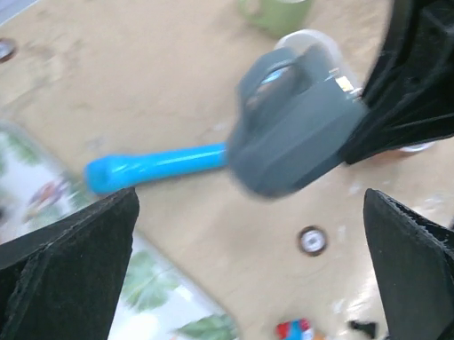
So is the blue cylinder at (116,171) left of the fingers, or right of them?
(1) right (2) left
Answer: 2
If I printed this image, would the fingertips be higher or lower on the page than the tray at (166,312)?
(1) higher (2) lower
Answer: 1
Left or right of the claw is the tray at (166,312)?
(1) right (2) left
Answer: 2
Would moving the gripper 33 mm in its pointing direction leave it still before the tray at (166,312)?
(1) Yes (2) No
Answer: 1
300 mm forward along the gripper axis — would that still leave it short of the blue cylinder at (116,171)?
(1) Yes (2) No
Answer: 2
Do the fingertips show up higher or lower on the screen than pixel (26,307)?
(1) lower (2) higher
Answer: 2
